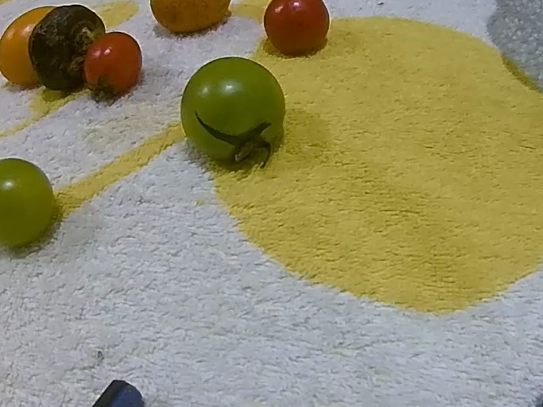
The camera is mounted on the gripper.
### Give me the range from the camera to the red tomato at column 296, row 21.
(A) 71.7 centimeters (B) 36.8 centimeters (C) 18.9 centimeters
(C)

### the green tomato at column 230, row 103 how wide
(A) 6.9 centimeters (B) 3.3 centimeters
(B)

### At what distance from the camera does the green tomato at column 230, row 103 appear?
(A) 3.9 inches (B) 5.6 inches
(B)

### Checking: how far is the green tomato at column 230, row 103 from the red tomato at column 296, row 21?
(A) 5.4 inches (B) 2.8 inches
(B)

